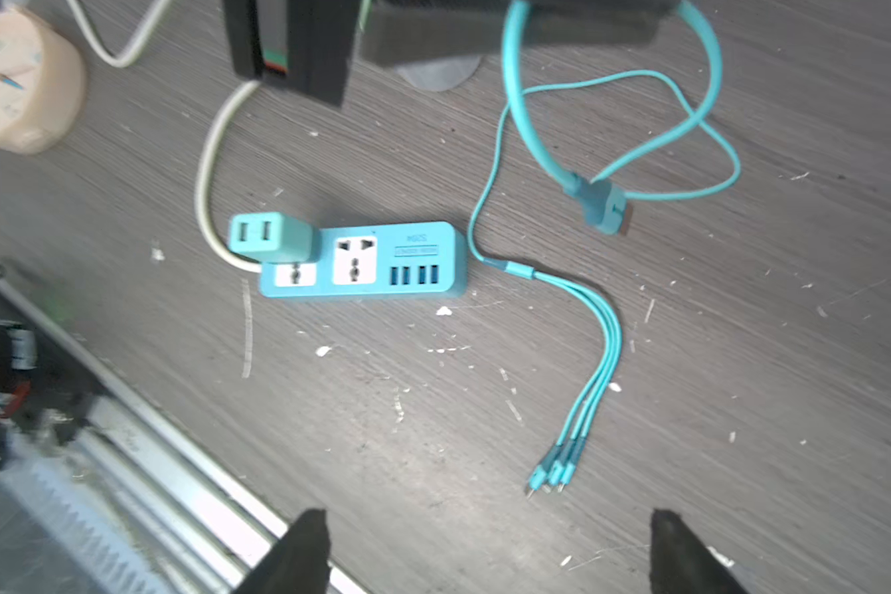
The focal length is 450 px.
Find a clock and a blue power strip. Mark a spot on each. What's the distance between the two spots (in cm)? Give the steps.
Clock: at (16, 69), depth ≈ 44.0 cm
Blue power strip: at (396, 260), depth ≈ 33.0 cm
Difference across the image ≈ 44.3 cm
Depth difference = 44.0 - 33.0 = 11.0 cm
Distance = sqrt(difference across the image^2 + depth difference^2) = sqrt(44.3^2 + 11.0^2) = 45.6 cm
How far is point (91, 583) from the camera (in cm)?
36.9
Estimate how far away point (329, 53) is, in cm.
8.9
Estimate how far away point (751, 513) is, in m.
0.286
